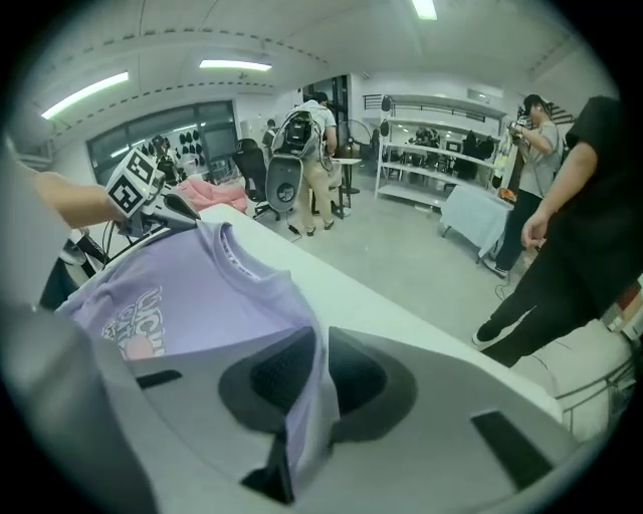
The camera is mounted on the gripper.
In camera coordinates, the point at (355, 274) has a depth of 129 cm.
From where the picture was taken, the point at (325, 200) is about 155 cm away.
Of the two, the point at (216, 129) and the point at (307, 173), the farther is the point at (216, 129).
